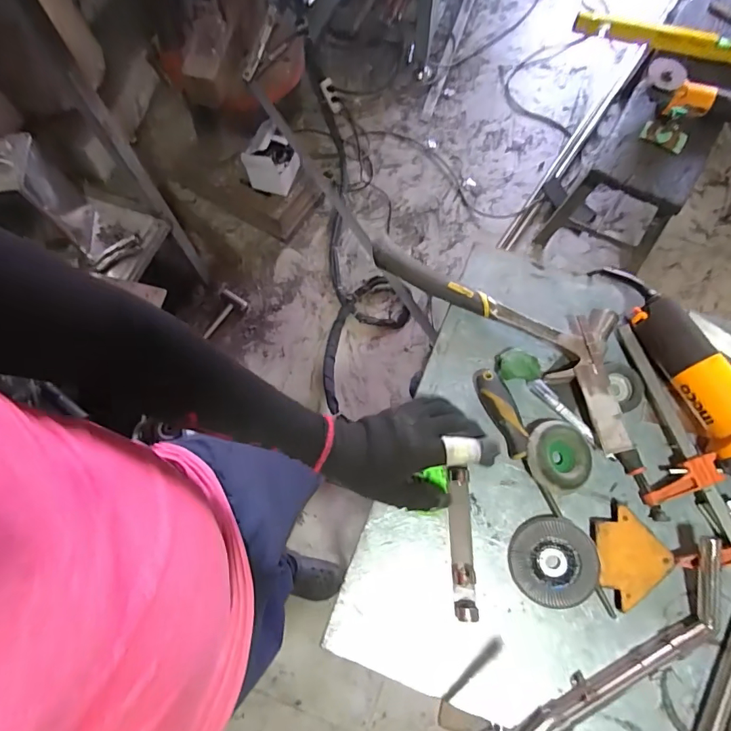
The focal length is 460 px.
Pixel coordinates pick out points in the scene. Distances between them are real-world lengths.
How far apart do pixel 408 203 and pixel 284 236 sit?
48.7 cm

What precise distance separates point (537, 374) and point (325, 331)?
3.534 feet

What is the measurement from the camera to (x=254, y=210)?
170.4 cm

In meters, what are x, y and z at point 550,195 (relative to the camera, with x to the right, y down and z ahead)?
(0.690, -0.622, 1.768)

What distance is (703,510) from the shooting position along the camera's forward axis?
1.682 feet

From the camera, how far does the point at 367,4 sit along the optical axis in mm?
1949

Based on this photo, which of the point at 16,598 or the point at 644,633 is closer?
the point at 16,598

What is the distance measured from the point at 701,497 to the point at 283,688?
120.8cm

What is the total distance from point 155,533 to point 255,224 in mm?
1561

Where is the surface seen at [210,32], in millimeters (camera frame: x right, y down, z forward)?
(-409, -869, 1287)

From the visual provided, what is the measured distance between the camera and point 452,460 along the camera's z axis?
1.559ft

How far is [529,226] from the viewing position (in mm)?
1717

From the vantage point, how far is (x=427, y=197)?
1.804 m

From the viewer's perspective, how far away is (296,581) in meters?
1.252

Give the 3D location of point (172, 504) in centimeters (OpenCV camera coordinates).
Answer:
(-15.4, 11.2, 35.3)

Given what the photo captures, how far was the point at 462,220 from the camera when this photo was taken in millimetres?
1771

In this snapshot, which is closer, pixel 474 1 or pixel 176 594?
pixel 176 594

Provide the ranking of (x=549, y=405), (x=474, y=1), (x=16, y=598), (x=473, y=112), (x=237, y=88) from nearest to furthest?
(x=16, y=598)
(x=549, y=405)
(x=237, y=88)
(x=473, y=112)
(x=474, y=1)

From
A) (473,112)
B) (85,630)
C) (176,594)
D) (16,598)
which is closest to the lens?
(16,598)

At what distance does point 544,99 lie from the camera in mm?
2016

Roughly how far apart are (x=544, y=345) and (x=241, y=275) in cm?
130.8

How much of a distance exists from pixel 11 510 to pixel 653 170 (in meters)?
1.544

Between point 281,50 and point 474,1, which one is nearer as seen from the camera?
point 281,50
